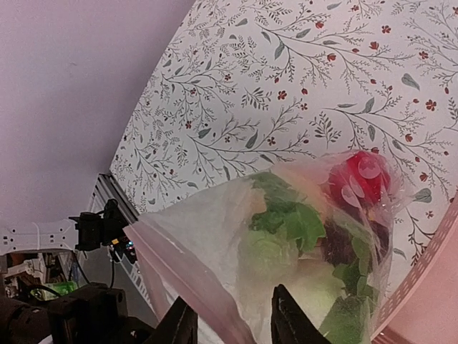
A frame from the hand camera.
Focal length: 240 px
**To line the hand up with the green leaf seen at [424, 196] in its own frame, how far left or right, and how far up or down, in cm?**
Right: 25.0 cm, down: 4.8 cm.

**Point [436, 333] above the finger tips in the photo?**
No.

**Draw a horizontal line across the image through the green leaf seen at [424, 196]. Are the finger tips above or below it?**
Below.

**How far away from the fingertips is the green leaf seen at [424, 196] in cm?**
29.2 cm.

